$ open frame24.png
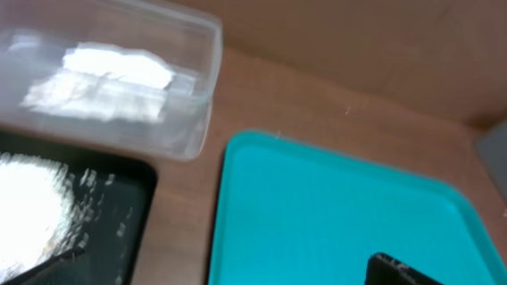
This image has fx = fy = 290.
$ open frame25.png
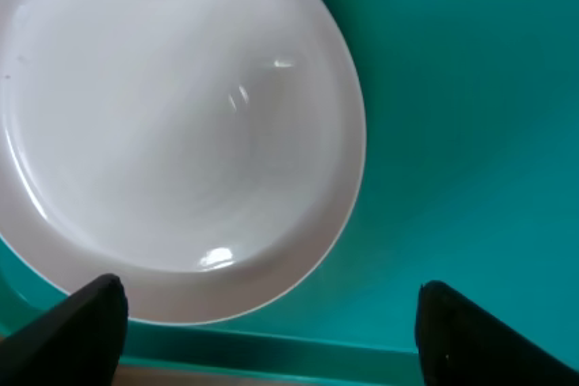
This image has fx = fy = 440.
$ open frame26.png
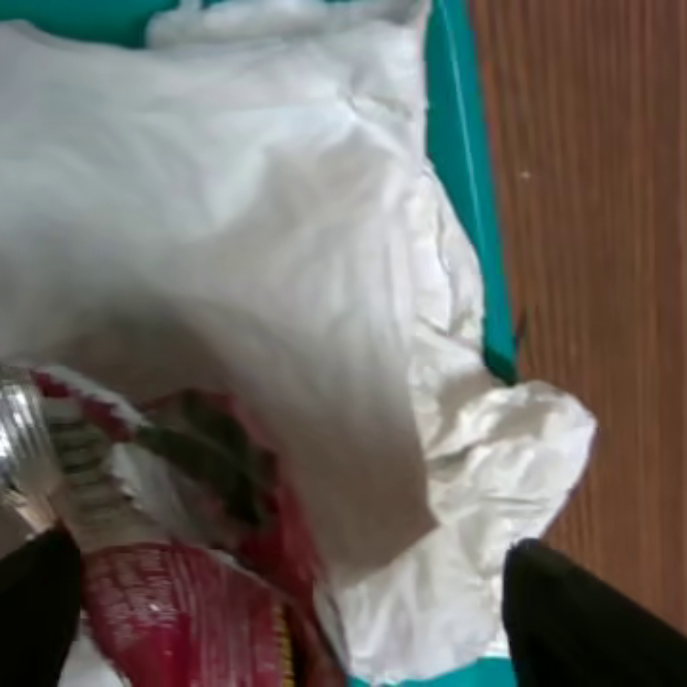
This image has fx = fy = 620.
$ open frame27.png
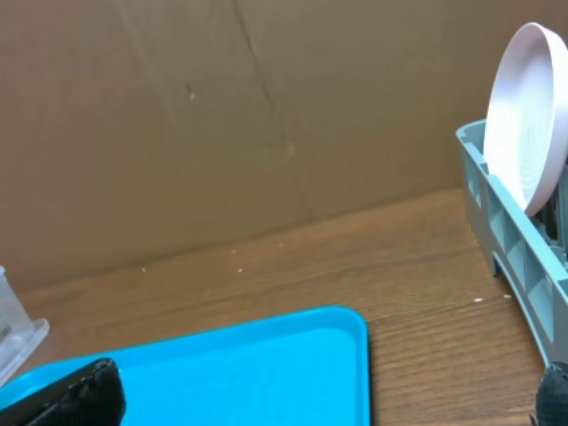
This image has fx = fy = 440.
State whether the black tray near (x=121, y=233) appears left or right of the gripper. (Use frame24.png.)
left
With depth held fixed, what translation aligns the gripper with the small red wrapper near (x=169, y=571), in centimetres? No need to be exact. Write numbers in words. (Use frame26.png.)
left two centimetres; down zero centimetres
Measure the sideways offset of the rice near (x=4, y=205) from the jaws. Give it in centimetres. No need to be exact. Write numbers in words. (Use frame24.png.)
left twenty-two centimetres
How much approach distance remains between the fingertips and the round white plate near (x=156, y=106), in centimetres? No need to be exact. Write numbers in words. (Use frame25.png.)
eleven centimetres
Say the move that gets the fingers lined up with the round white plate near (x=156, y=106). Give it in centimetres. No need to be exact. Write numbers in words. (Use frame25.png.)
left five centimetres; up zero centimetres
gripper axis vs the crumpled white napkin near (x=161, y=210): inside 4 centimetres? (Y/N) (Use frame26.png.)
N
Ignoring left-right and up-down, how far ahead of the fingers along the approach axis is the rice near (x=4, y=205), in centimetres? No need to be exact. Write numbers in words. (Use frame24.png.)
sixteen centimetres
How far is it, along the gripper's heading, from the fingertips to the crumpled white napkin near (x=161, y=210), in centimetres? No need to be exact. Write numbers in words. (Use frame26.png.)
two centimetres
